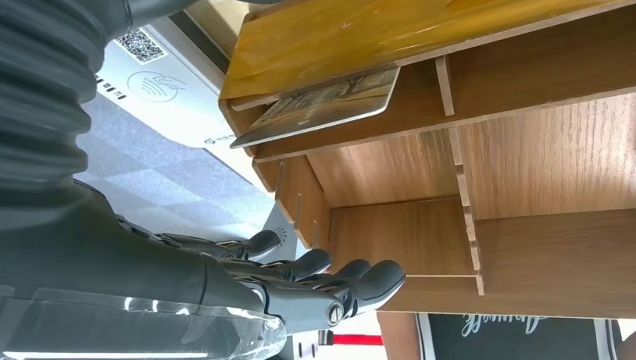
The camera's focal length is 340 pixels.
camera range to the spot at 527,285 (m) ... 0.190
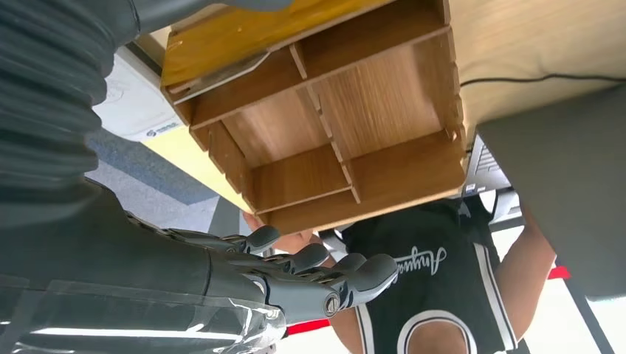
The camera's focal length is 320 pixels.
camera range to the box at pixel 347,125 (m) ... 0.285
